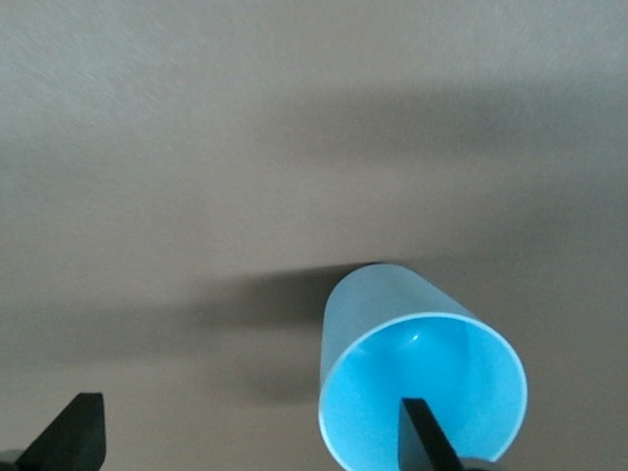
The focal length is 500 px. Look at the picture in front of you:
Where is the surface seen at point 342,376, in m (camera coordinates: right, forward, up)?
(0.013, 0.243, -0.068)

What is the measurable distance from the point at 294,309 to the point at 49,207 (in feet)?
0.438

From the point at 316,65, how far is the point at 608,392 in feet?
0.794

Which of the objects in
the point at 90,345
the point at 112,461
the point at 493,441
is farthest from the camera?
the point at 112,461

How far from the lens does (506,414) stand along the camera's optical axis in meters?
0.194

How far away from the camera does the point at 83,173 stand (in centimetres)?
23.6

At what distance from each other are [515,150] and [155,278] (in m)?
0.190

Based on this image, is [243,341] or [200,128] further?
[243,341]

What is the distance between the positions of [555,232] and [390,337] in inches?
3.92

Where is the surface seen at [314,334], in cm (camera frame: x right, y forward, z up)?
(0.0, 26.8, -5.3)

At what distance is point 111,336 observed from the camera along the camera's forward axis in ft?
0.851

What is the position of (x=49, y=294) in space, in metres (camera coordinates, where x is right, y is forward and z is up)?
(-0.137, 0.251, -0.031)

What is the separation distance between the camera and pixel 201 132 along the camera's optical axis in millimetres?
235

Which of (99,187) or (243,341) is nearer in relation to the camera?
(99,187)

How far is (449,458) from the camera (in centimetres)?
11.9

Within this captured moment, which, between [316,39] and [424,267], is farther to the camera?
[424,267]

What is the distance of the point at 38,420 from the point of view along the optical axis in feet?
0.886

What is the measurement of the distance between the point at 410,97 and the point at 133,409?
221 mm

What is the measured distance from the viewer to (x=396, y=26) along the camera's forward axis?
0.751 ft

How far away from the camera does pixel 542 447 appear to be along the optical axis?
29.7cm

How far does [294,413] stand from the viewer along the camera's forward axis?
280mm

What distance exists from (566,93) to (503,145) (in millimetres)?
37

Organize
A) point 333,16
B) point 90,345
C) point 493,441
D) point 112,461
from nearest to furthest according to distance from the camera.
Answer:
point 493,441, point 333,16, point 90,345, point 112,461
